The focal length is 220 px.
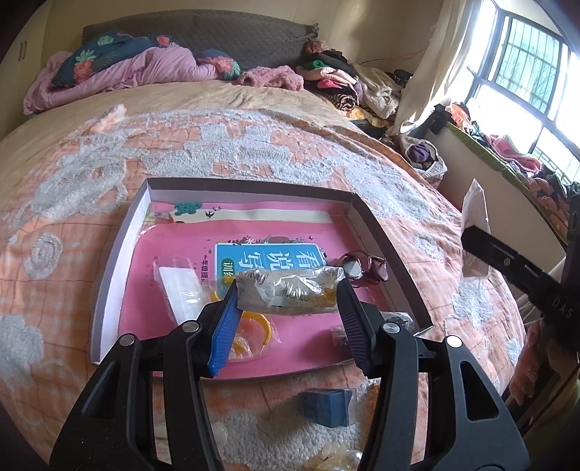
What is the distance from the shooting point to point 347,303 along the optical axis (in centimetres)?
9.9

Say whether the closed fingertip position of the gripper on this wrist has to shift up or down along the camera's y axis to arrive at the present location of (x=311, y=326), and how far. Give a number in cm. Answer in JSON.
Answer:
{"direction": "down", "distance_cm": 5.4}

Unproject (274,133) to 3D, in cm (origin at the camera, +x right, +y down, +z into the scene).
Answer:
(-3.8, -25.7, 54.6)

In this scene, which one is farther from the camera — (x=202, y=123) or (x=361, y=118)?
(x=361, y=118)

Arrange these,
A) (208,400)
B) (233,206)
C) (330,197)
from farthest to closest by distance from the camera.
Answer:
1. (330,197)
2. (233,206)
3. (208,400)

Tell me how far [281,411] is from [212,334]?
0.126m

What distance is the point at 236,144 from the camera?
0.439m

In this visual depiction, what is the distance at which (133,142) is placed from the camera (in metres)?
0.361

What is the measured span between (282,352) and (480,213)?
0.191 metres

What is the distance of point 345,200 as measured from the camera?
0.333 meters

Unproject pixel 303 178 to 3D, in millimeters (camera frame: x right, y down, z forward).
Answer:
(26, -96, 401)

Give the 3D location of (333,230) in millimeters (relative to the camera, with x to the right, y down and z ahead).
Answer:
(61, 0, 308)

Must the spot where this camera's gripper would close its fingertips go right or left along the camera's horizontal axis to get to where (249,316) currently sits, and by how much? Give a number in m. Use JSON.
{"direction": "left", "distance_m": 0.033}

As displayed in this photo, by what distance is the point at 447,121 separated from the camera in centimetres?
135.1

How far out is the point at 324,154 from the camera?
1.696 feet

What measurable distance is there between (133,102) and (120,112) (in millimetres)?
259

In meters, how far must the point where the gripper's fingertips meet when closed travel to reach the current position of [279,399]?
0.102

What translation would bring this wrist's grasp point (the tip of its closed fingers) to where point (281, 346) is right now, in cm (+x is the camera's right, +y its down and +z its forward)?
(-0.6, 6.5, 4.4)

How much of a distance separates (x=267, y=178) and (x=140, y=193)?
8.23 inches

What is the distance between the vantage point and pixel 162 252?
0.210 meters

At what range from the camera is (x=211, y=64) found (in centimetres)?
102.6

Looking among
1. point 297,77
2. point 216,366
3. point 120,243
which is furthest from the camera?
point 297,77

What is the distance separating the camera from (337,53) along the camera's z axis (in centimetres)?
144.2

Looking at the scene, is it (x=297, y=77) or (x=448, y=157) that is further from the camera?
(x=448, y=157)

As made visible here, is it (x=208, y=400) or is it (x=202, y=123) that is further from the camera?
(x=202, y=123)

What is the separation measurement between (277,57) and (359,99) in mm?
784

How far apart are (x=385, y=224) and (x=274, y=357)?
0.278 m
